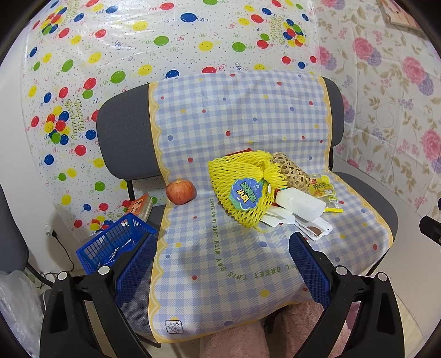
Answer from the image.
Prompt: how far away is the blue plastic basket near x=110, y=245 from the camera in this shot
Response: 0.312 m

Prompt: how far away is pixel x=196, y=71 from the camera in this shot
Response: 0.468 m

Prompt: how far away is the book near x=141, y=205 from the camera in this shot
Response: 0.434 m

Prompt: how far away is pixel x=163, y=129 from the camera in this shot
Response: 0.424 m

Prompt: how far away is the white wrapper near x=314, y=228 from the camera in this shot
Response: 0.311 m

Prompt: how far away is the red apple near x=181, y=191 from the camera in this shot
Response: 0.450 m

